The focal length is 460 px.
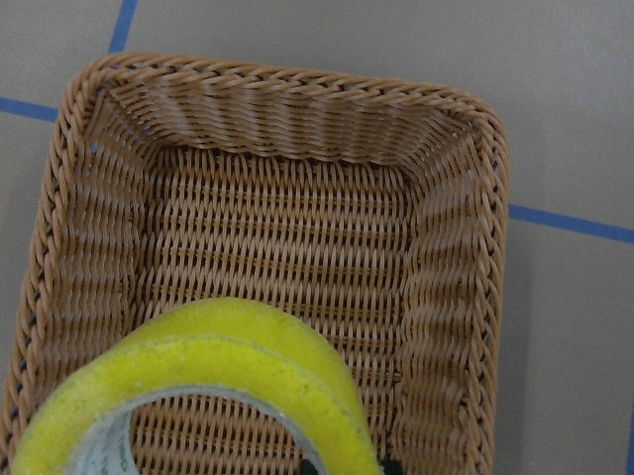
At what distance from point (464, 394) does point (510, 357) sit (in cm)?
7.9

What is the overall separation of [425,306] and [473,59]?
0.19 meters

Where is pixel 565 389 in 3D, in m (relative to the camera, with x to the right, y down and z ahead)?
(0.164, 0.099, 0.303)

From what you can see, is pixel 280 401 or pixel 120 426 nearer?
pixel 280 401

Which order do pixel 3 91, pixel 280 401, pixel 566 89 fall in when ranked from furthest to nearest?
pixel 566 89 → pixel 3 91 → pixel 280 401

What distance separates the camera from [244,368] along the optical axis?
121 millimetres

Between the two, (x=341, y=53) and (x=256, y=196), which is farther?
(x=341, y=53)

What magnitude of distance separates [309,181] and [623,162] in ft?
0.75

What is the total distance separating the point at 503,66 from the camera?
33.4cm

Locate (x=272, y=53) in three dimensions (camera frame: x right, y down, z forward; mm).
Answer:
(-31, -131, 324)

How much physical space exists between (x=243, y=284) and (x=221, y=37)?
0.17 metres

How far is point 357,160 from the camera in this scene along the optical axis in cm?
30.2

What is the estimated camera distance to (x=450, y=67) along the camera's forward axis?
332 mm

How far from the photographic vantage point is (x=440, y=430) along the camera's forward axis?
251 millimetres

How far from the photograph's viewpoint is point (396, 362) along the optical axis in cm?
28.6

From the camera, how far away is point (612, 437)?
0.986ft

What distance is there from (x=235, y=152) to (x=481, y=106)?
0.505 feet

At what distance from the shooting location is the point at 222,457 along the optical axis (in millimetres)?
274

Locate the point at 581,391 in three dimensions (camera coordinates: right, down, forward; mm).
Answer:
(176, 101, 304)

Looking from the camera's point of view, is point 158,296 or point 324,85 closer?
point 324,85

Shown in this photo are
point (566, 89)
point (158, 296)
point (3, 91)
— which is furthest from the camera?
point (566, 89)

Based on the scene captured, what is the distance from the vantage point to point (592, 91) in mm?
336

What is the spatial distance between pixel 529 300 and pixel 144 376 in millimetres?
268
